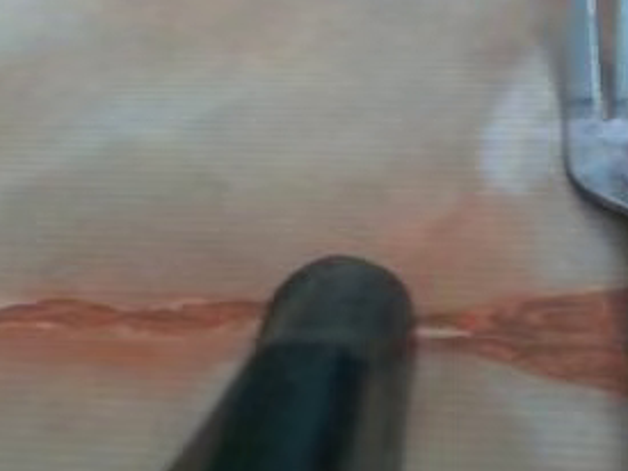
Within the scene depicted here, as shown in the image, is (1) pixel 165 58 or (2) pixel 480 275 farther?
(1) pixel 165 58

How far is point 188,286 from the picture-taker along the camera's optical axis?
113mm

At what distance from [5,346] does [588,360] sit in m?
0.067

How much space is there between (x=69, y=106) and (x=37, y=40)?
1.7 cm

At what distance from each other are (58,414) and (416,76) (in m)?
0.063

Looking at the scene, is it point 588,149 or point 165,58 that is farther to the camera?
point 165,58

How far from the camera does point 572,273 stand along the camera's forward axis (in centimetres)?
10.2

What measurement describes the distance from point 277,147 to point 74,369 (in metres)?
0.038

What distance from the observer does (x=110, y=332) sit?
0.111 metres

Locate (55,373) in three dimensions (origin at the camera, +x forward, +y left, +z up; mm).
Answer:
(109, 28, -16)

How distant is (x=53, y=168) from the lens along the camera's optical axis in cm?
13.0

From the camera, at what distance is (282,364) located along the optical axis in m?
0.087

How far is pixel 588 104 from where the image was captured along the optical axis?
11.7cm

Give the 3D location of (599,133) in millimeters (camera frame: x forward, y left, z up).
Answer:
(113, -36, 13)

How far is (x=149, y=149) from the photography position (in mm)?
129

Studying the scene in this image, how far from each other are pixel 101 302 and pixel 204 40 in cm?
4.6

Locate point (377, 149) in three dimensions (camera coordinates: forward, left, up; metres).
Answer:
(0.121, -0.008, 0.011)

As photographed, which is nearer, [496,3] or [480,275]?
[480,275]

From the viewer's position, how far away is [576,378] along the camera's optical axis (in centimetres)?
9.4

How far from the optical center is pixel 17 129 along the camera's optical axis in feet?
0.448
